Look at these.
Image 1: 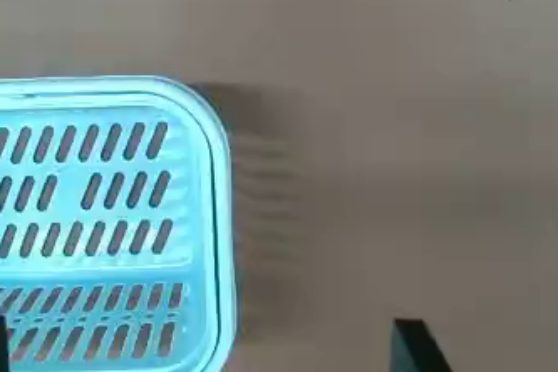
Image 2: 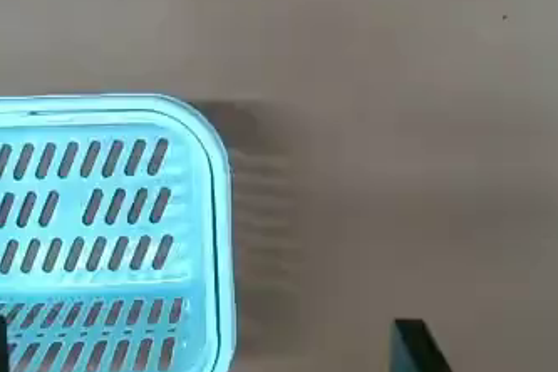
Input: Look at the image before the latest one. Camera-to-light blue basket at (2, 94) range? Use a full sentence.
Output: The image puts the light blue basket at (2, 94) at a depth of 438 mm.
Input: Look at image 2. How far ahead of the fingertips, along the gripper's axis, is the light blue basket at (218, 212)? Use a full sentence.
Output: The axial distance from the jaws to the light blue basket at (218, 212) is 291 mm.
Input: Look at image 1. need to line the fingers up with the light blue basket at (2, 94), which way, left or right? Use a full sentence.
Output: Relative to my fingers, the light blue basket at (2, 94) is on my left.
